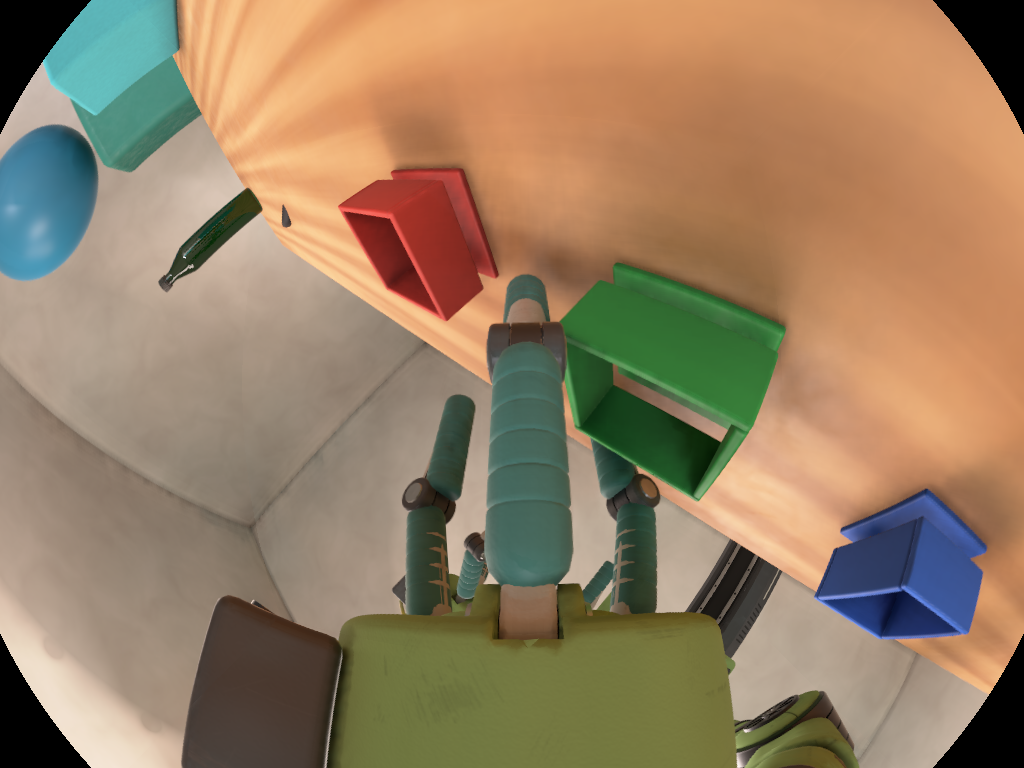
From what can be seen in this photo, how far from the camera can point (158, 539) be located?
1416mm

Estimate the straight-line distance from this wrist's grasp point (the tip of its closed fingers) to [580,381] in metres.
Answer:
0.04

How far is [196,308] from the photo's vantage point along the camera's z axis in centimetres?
173.0

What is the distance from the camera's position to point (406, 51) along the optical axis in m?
0.07

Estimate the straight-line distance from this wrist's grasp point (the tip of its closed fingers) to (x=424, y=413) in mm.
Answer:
3164

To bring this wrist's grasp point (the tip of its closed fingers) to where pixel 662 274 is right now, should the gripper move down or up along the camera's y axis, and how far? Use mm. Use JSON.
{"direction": "up", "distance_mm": 30}

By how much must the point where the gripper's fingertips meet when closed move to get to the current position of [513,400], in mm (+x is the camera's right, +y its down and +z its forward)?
(-6, 2, -74)

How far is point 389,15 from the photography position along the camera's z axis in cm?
5.6

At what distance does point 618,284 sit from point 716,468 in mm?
57

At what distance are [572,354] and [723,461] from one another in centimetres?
4.6

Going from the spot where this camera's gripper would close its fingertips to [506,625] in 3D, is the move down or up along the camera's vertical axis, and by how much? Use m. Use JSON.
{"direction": "down", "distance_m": 0.031}

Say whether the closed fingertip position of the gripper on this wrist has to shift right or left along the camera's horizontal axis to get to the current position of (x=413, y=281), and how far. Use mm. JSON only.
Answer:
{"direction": "left", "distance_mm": 52}

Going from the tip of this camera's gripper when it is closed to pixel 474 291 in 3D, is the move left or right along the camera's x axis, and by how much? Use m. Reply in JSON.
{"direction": "left", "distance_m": 0.022}

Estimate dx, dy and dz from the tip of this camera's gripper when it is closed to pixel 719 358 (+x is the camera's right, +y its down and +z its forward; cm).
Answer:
(3.7, -0.7, -7.0)

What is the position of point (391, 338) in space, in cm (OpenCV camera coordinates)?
(-123.5, -46.6, 335.2)

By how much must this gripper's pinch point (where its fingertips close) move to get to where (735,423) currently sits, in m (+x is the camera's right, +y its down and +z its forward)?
(0.036, 0.006, -0.077)

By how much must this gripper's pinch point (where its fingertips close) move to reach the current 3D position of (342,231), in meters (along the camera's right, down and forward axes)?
(-0.149, -0.129, 0.112)

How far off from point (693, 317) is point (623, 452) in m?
0.05

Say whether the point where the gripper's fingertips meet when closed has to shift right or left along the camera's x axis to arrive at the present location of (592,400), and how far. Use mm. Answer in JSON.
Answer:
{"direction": "right", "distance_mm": 20}

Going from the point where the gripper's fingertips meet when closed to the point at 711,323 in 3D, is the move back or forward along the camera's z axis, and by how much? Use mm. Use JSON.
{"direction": "back", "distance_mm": 64}
